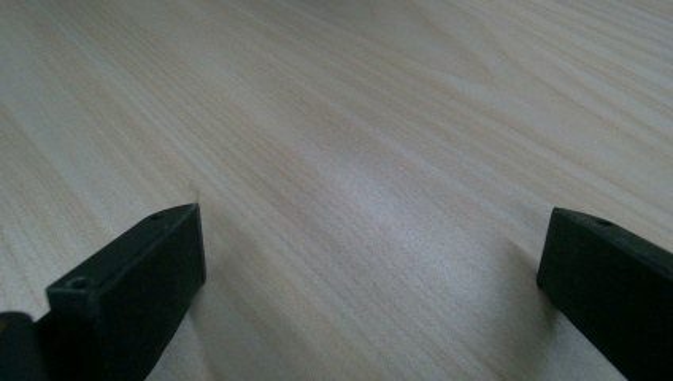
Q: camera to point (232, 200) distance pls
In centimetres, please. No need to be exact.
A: Roughly 11 centimetres from the viewpoint.
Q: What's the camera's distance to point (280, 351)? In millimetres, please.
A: Estimated at 89 millimetres.
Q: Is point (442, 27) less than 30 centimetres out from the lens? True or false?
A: true
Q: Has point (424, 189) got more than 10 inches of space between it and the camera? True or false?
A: false
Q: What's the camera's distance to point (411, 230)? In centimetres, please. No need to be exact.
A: 10 centimetres or so.
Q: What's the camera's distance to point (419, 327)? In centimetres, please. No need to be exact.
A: Estimated at 9 centimetres.
